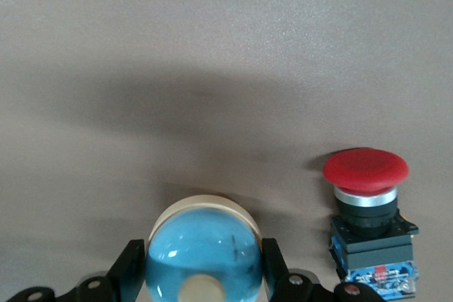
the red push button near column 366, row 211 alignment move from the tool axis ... 0.08 m to the right and 0.03 m up
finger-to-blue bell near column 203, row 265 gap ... 0.04 m
